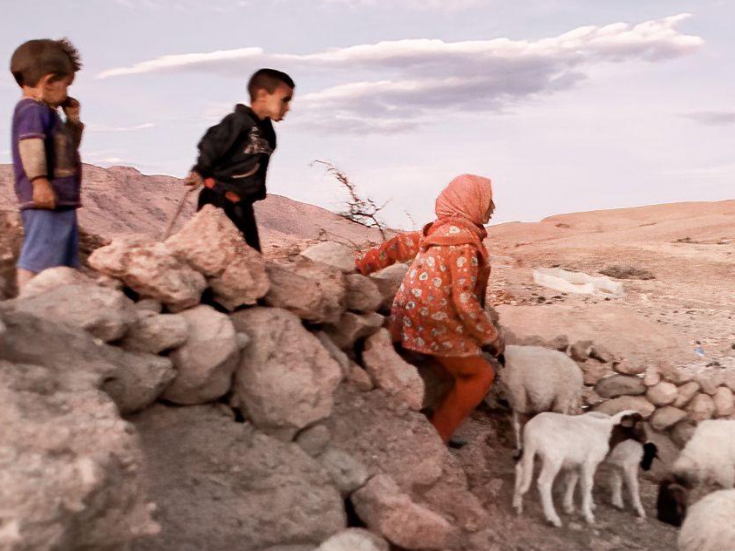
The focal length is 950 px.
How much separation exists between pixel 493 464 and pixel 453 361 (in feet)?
2.93

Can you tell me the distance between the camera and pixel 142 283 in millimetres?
4559

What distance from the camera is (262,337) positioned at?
493 centimetres

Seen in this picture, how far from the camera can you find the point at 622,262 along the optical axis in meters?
24.8

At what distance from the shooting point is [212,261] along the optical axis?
4.87 m

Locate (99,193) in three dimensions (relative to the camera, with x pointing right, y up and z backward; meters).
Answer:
(-3.37, 1.05, -13.08)

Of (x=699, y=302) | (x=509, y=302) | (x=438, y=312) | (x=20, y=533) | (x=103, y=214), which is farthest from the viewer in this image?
(x=699, y=302)

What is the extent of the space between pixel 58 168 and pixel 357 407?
6.49 feet

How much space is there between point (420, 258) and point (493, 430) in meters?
1.50

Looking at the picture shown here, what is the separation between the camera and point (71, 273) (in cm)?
447

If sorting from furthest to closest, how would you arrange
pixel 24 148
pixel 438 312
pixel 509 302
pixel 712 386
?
pixel 509 302 → pixel 712 386 → pixel 438 312 → pixel 24 148

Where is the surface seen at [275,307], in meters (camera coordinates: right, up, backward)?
(-0.46, -0.17, -5.20)

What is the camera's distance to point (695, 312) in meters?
16.4

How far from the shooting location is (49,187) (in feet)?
16.2

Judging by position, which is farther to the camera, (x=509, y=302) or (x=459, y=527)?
(x=509, y=302)

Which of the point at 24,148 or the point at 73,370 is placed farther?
the point at 24,148

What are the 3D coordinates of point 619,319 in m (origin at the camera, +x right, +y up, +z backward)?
(3.64, -0.64, -13.25)

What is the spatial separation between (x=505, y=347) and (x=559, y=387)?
51 cm

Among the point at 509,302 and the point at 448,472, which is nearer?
the point at 448,472

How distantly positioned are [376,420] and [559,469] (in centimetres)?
152

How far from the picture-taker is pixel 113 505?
3124 millimetres

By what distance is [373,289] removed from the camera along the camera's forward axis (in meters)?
5.89

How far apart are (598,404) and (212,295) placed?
12.2 feet
